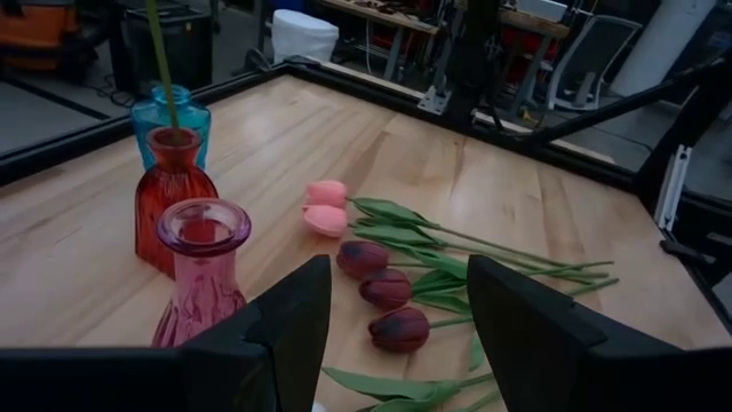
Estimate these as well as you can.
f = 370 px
Question: Suppose the image is rotated so its left edge becomes the top edge. Would the pink vase at (204, 224) be above or below the green stem at (455, 321)?
Answer: above

Question: After a left-right flip of the picture, where would the green leaf at (443, 301) sit relative to the pink vase at (204, 224): right or left?
Answer: left

Question: Someone behind the camera is looking at the red vase at (174, 182). Which way should they turn their head to see the green stem at (455, 321), right or left?
Answer: right

Question: Knock the red vase at (174, 182) into the green leaf at (443, 301): which way does the green leaf at (443, 301) go on camera, left or right?
Answer: right

Question: In a depth map coloured red for near and blue for far, would the green stem at (455, 321) be redder than the pink vase at (204, 224)?
Answer: no

